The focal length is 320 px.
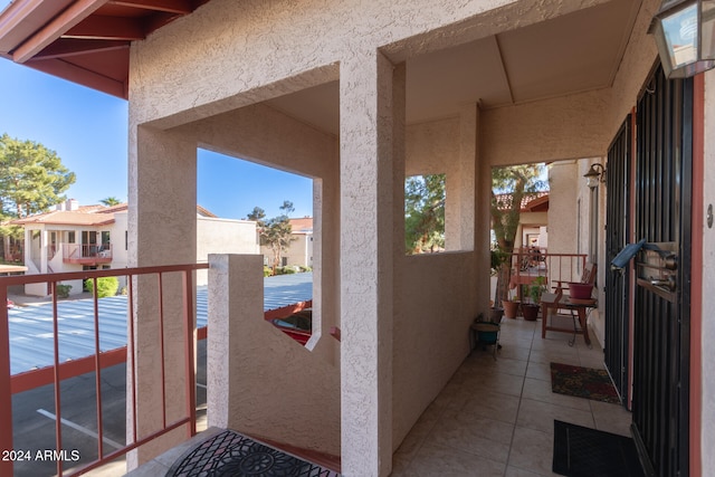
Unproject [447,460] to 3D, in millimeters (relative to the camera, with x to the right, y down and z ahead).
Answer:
(590, 1459, 2105)

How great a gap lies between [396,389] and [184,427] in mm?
2371

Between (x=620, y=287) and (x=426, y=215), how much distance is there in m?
5.70

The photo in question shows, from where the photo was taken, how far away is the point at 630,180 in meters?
2.63

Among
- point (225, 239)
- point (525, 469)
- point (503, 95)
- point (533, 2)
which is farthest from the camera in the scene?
point (225, 239)

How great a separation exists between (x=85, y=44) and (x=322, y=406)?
13.0ft

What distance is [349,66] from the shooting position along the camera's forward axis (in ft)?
6.20

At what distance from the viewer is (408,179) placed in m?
8.20

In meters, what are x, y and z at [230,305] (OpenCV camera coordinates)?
(-0.87, 0.46, 2.20)

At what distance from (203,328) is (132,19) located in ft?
11.0

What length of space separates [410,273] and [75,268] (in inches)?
971

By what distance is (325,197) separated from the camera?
5.60 metres

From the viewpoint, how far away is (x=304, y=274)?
37.8ft

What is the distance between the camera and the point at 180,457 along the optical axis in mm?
1967

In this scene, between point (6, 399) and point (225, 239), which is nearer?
point (6, 399)

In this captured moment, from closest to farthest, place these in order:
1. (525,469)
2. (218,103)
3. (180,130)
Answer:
(525,469)
(218,103)
(180,130)

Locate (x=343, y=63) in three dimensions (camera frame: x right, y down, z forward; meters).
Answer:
(-0.08, -1.05, 1.92)

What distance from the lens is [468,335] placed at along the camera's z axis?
4.16 meters

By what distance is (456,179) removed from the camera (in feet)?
16.8

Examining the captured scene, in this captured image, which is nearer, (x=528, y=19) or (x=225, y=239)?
(x=528, y=19)

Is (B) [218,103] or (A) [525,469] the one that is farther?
(B) [218,103]

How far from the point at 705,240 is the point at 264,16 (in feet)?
8.92

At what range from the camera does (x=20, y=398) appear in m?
6.67
